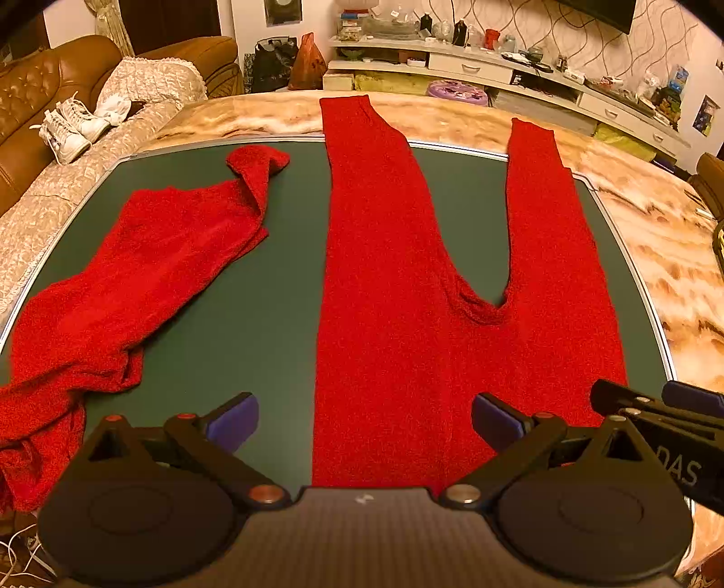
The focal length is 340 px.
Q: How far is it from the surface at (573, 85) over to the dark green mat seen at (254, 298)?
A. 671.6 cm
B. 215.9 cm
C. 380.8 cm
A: B
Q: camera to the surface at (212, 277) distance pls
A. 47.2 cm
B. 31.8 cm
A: B
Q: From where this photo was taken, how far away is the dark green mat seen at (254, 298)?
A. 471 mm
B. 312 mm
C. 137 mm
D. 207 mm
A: B
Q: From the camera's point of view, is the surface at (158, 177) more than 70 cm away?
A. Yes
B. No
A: B
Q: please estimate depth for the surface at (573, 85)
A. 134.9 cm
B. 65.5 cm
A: A
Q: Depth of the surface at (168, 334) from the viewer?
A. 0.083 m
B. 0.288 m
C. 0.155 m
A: B
